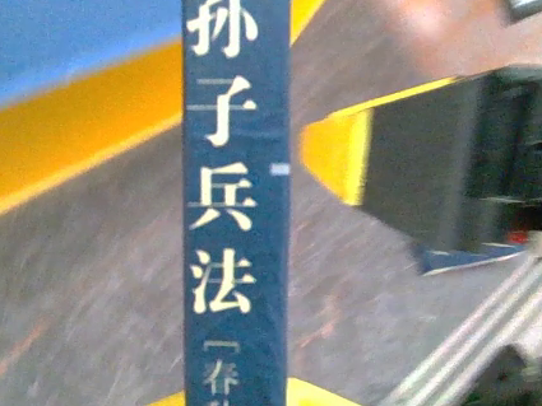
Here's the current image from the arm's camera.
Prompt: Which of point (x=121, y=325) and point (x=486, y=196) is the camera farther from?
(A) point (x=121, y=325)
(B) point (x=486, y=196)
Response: A

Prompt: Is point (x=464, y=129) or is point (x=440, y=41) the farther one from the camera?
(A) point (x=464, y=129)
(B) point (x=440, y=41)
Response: B

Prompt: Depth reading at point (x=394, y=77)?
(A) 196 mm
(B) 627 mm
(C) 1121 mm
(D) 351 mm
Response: B

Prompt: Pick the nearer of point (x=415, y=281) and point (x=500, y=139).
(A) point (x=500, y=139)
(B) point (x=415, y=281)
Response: A

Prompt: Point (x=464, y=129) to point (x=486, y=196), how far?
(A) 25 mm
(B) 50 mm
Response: A

